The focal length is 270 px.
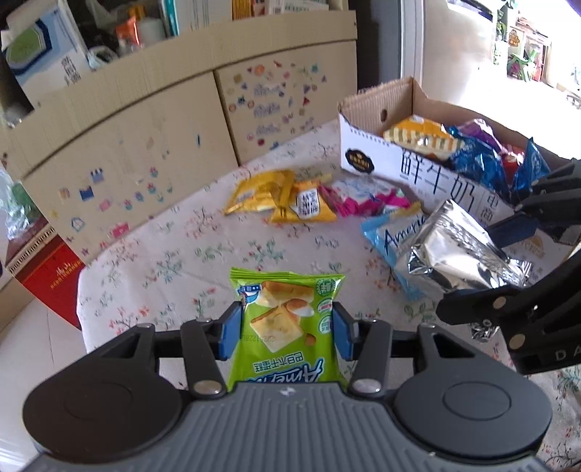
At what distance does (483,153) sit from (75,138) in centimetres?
42.4

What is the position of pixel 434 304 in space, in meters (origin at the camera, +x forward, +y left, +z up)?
(0.196, -0.121, -0.050)

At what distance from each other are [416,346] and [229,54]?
34.4cm

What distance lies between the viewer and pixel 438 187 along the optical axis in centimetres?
22.5

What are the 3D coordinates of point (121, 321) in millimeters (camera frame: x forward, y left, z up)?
(226, 166, -78)

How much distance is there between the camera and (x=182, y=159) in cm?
31.4

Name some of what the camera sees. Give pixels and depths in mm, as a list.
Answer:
- green snack packet (287,319): 138 mm

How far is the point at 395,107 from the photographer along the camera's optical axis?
337mm

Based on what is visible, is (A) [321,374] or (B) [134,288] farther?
(B) [134,288]

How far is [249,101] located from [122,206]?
215 millimetres

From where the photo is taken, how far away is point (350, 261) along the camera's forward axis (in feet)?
0.779

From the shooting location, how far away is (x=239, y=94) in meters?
0.309

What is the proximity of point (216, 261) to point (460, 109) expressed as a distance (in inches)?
15.56

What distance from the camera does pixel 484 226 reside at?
20.3 centimetres

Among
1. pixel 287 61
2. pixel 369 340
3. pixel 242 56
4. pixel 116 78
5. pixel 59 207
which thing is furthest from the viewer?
pixel 287 61

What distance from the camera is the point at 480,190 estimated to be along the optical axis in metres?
0.186

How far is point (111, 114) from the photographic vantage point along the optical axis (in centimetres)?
22.3

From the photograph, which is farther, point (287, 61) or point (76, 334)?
point (76, 334)
